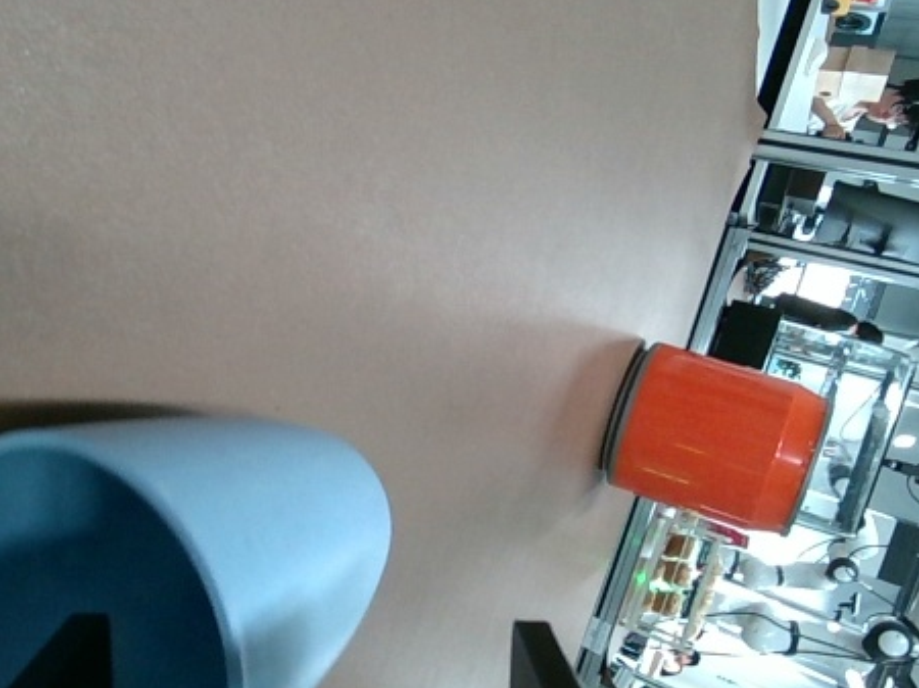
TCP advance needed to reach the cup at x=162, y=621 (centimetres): 3.8
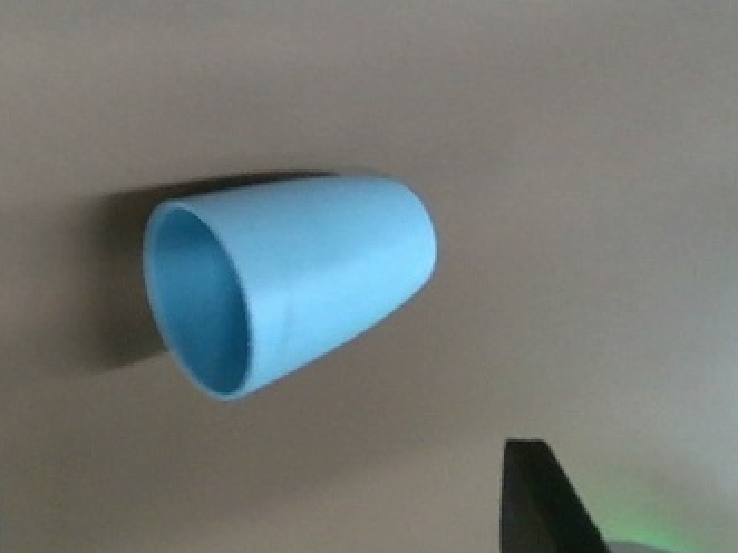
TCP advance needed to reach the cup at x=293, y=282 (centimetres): 15.1
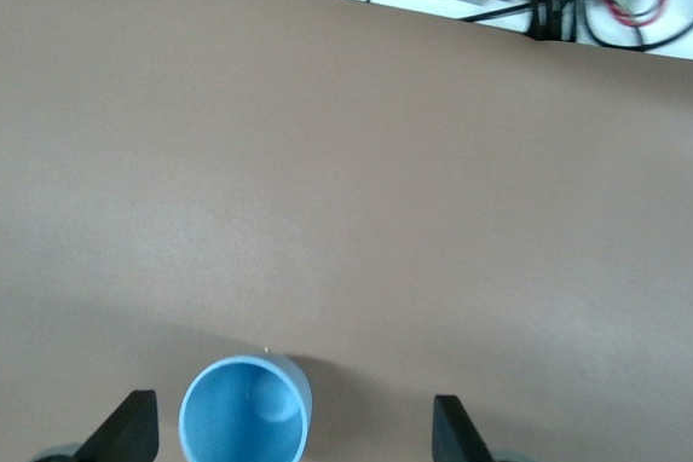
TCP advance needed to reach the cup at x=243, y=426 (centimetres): 18.7
